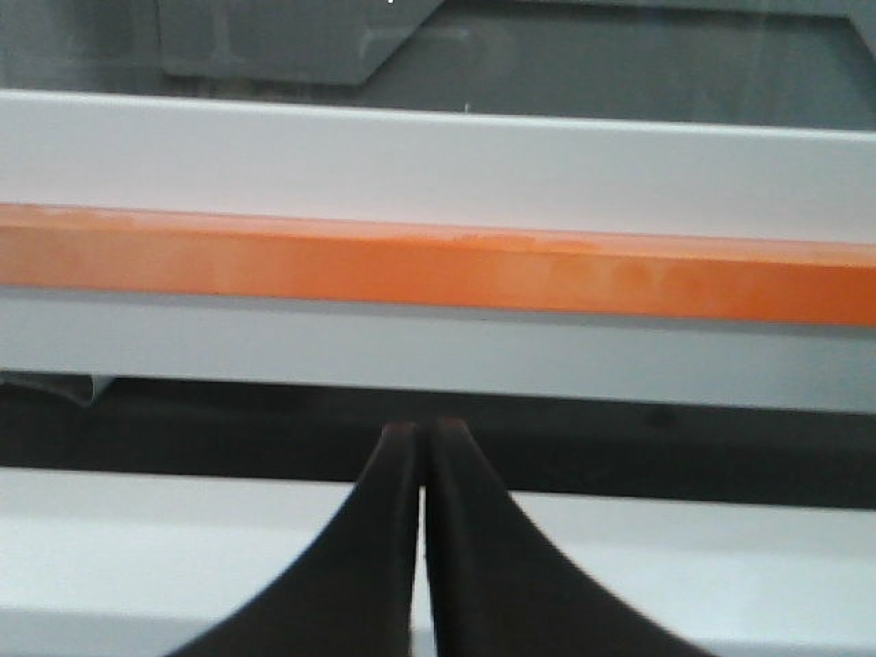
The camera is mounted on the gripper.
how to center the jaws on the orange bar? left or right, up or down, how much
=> Correction is 0.7 centimeters to the right and 0.1 centimeters up.
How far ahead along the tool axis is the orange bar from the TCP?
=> Around 10.5 centimeters to go.
